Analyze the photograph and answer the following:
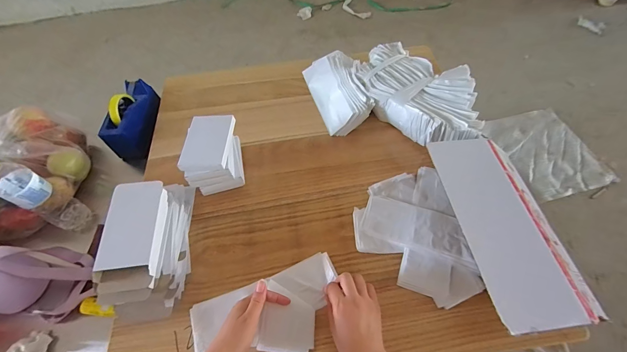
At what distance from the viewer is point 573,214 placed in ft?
3.57

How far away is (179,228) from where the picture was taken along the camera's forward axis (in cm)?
55.0

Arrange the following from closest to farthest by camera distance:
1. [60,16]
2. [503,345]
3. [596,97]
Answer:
[503,345] < [596,97] < [60,16]

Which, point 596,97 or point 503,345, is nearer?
point 503,345

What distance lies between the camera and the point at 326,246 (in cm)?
56.4

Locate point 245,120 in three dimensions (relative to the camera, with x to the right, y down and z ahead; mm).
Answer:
(-172, -141, 740)

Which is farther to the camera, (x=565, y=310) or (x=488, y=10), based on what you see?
(x=488, y=10)

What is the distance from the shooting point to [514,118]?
1.36 m

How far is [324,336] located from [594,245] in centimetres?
113.4

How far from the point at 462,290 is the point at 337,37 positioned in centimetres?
160.8

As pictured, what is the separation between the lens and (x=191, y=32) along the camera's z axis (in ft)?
5.94

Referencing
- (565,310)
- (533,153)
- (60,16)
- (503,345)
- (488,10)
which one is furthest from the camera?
(60,16)

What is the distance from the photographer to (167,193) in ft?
1.79

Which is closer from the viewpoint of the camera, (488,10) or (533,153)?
(533,153)

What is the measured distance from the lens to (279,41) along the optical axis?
1716 millimetres

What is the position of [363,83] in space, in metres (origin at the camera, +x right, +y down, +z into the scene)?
(0.119, -0.219, 0.695)

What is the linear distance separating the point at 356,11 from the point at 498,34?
0.86 metres

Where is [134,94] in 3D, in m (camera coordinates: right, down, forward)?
(-0.475, -0.217, 0.776)

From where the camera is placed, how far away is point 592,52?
1.65 meters

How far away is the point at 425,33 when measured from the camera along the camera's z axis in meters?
1.75

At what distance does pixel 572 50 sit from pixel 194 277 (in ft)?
7.30

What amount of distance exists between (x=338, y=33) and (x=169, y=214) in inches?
62.76

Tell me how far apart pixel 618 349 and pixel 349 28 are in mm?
1808
